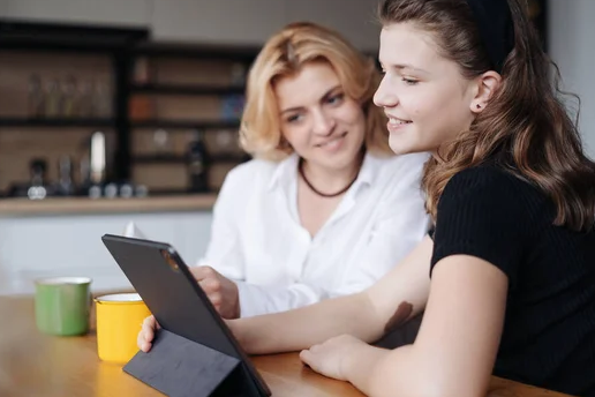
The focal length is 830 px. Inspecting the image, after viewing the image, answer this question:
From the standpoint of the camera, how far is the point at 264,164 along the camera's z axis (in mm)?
2148

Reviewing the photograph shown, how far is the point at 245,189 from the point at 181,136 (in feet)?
11.3

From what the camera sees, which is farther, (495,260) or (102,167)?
(102,167)

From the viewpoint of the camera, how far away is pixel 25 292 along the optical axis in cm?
83

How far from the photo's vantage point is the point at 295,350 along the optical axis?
4.18 feet

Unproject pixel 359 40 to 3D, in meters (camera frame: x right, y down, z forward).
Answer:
(0.39, -0.99, 5.19)

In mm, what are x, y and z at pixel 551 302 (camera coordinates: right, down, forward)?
(338, 139, 1106)

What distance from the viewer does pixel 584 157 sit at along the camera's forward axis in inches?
46.6

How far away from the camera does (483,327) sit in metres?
0.91

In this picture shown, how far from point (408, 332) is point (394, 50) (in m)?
0.69

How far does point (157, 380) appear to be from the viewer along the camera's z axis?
1027 mm

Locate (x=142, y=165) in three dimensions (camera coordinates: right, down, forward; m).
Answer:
(-1.01, -0.21, 5.36)

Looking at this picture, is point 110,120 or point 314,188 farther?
point 110,120

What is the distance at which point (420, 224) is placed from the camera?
182 cm

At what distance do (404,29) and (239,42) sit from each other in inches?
151

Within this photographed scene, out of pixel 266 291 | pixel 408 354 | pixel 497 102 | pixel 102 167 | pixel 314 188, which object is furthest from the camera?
pixel 102 167

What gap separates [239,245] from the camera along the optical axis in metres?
2.08

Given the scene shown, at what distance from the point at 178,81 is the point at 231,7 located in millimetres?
799

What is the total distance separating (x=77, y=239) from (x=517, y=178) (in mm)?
2305

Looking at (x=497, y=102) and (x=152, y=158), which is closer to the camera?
(x=497, y=102)

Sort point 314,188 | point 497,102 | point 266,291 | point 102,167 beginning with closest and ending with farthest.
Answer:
point 497,102
point 266,291
point 314,188
point 102,167

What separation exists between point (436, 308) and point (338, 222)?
1024 mm

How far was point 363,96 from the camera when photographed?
1951 mm
